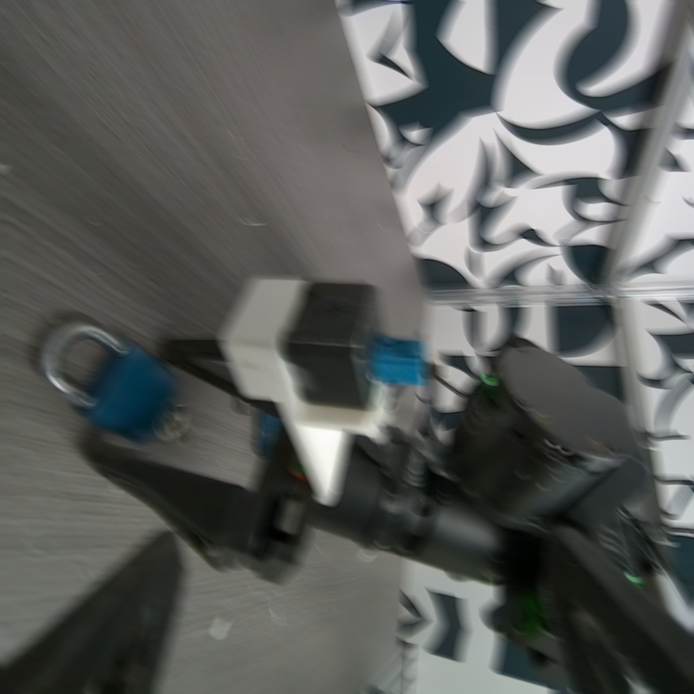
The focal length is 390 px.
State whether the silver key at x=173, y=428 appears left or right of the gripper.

Left.

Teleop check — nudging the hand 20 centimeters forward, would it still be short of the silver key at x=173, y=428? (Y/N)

N.

